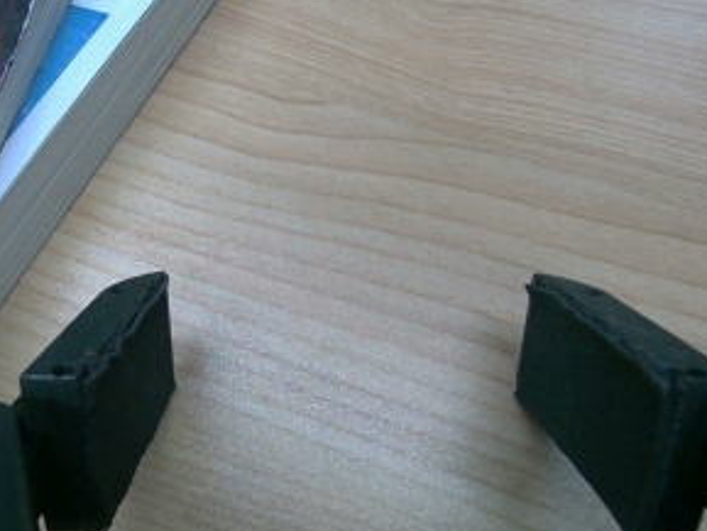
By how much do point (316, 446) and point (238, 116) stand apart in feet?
0.268

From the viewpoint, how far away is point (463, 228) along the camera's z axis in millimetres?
122

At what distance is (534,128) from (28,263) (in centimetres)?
12.3

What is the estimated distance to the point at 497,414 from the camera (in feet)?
0.343

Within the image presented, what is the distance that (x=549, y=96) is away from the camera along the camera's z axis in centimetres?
14.2

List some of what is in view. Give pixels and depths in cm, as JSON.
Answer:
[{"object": "white book", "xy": [62, 165], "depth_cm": 10.9}]

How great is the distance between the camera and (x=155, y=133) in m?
0.127

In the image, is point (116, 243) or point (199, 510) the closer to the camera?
point (199, 510)

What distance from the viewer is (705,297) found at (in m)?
0.120

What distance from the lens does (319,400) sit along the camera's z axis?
10.2cm

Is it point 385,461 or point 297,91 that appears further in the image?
point 297,91

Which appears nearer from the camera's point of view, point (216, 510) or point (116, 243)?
point (216, 510)

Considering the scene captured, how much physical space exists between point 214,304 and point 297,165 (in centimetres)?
4.0

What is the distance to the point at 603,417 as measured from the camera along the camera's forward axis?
0.075 meters

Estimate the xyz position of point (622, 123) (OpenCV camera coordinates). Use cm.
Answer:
(6.7, -3.5, 14.0)

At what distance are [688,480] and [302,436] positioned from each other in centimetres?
5.9

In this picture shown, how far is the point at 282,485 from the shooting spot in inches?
3.73

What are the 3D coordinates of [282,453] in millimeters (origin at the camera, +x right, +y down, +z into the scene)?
(-13, 35, 97)
